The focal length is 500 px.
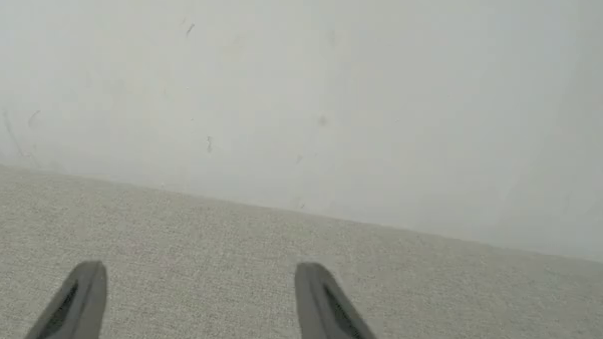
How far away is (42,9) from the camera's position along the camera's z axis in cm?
51.2

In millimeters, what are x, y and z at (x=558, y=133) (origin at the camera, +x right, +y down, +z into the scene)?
(250, -33, 550)

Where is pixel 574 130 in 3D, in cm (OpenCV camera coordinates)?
(26.3, -3.6, 54.8)

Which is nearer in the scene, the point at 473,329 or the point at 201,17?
the point at 473,329

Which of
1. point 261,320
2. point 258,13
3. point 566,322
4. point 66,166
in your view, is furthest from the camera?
point 66,166

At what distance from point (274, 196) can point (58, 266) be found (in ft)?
1.056

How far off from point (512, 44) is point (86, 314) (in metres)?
0.504

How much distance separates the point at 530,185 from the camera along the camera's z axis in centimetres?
58.0

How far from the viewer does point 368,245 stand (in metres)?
0.421

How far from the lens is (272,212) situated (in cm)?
44.8

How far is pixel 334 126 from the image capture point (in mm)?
559

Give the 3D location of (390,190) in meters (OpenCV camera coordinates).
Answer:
(0.097, 0.025, 0.592)

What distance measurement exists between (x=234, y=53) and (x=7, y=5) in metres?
0.259

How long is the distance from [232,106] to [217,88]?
0.026m

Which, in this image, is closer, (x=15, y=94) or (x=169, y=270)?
(x=169, y=270)

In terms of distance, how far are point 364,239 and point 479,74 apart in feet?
0.698

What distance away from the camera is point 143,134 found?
57.7 centimetres

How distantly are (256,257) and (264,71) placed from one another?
9.25 inches

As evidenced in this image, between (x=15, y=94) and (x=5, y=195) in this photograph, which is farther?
(x=15, y=94)

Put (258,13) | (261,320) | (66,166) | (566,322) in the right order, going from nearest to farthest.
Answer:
(261,320) < (566,322) < (258,13) < (66,166)

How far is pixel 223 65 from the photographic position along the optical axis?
0.533 metres

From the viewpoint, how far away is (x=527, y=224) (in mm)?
602

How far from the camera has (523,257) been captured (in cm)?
45.3
